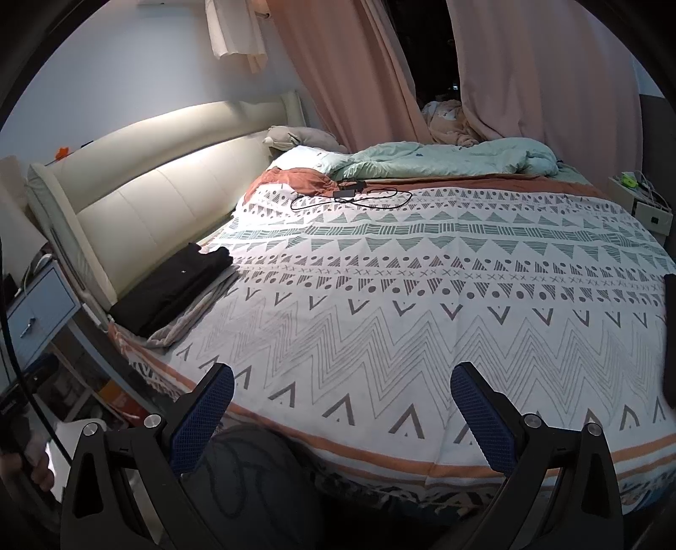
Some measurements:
Q: Would the spot at pixel (x=265, y=242) be more than 2m from the camera in this shot?
A: No.
Q: Roughly how far is the spot at pixel (x=284, y=185) from the spot at pixel (x=353, y=303) in the actual scene?
A: 0.799m.
Q: So how far away from us is the spot at pixel (x=353, y=303) in this picture?
A: 0.453m.
Q: Would the spot at pixel (x=362, y=457) be more than 0.18m from the camera in this shot?
A: Yes.
Q: What depth would a depth sensor at the camera report for the spot at pixel (x=284, y=185)?
A: 1.039m.
Q: Calculate the distance from the spot at pixel (x=265, y=242) to the spot at pixel (x=293, y=119).
A: 1.361m.
